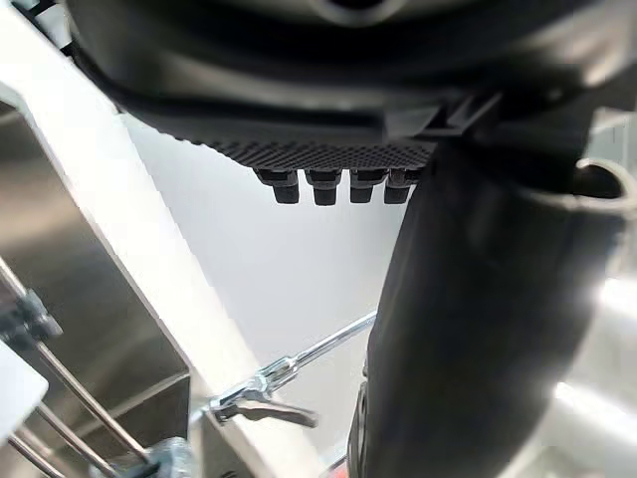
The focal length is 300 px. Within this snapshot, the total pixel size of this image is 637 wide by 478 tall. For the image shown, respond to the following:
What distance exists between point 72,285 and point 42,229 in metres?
0.072

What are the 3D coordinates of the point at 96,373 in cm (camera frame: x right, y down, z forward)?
(-31.3, 15.8, 38.8)

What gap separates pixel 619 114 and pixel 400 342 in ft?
0.171

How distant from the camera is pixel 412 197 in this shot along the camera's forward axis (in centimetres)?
6.2

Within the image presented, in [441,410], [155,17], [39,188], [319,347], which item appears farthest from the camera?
[319,347]

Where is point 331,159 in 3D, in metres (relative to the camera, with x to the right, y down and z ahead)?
(0.000, -0.022, 0.070)

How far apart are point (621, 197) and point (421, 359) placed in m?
0.042

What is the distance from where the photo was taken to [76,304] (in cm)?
36.5

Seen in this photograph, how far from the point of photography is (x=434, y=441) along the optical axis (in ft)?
0.210

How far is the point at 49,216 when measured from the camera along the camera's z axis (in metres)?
0.342

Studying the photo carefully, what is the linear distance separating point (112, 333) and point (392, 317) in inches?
18.10

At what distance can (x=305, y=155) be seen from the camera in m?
0.067

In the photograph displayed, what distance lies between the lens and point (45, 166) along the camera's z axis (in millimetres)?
336

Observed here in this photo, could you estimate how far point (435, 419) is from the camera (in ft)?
0.204

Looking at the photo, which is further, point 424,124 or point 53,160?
point 53,160

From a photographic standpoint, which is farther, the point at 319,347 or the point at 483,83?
the point at 319,347

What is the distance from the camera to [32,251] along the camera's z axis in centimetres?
33.6
